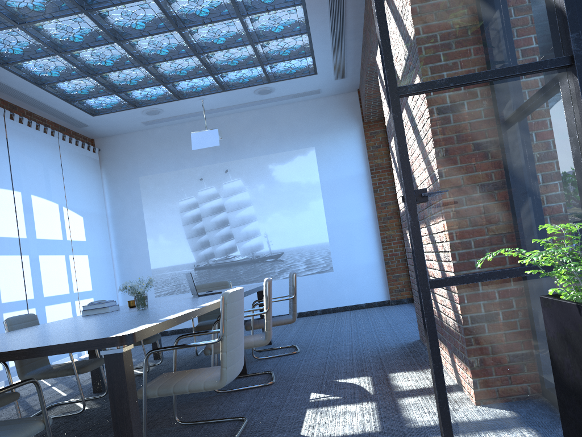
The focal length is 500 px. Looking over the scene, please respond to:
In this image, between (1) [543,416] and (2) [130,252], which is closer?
(1) [543,416]

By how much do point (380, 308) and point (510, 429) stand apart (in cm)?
685

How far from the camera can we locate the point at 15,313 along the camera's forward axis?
22.1 feet

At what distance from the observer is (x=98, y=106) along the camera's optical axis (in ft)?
27.0

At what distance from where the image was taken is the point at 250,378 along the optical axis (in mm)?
4799

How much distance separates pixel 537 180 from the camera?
2.10 metres

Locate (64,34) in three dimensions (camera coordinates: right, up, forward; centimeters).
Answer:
(-262, 235, 582)

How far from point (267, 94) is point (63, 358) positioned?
17.8ft

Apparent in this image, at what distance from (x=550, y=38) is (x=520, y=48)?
0.41 feet

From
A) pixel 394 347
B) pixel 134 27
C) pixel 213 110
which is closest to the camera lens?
pixel 394 347

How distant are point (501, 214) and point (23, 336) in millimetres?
3104

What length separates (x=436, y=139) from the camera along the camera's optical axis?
2150mm

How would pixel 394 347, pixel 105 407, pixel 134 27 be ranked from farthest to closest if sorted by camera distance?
pixel 134 27
pixel 394 347
pixel 105 407

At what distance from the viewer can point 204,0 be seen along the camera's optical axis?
553cm

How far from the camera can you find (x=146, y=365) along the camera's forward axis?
3059mm

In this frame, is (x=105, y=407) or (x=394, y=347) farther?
(x=394, y=347)

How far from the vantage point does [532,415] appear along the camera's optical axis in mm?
2073

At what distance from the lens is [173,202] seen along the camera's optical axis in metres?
9.69

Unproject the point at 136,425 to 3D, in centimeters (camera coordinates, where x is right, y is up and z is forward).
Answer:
(-77, -94, 252)

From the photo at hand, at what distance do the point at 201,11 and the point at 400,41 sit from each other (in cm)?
425

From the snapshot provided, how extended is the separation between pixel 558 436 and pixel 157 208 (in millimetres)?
8623

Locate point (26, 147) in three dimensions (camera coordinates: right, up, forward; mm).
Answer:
(-3961, 1360, 7540)
